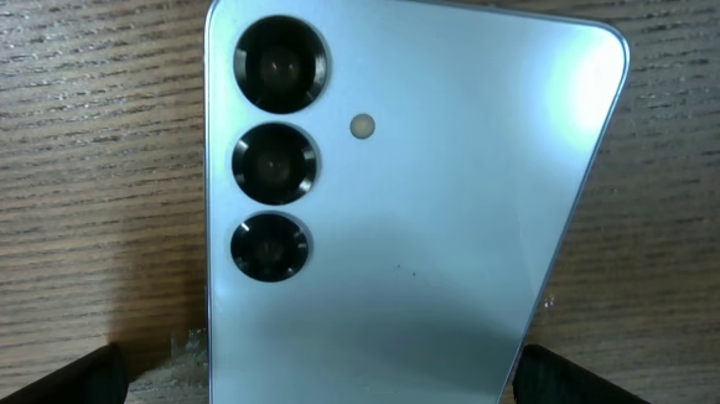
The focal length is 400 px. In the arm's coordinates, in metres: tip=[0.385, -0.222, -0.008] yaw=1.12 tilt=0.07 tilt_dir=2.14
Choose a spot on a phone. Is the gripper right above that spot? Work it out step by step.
Phone: pixel (407, 113)
Where the gripper would land: (320, 366)
Gap right in the image ≈ 0.015 m
Gap up in the image ≈ 0.058 m
Image right, in the arm's axes = (cos(yaw), sin(yaw)) = (cos(1.12), sin(1.12)) = (0.436, 0.900)
Image up, in the arm's axes = (-sin(yaw), cos(yaw)) = (-0.900, 0.436)
Move = gap right * image right + gap up * image up = 0.015 * (0.436, 0.900) + 0.058 * (-0.900, 0.436) = (-0.046, 0.039) m
New position = tip + move = (0.385, -0.222) + (-0.046, 0.039) = (0.339, -0.183) m
Distance to move = sqrt((-0.046)^2 + 0.039^2) = 0.060 m
Lined up (within 0.02 m)? 0.060 >= 0.02, so no
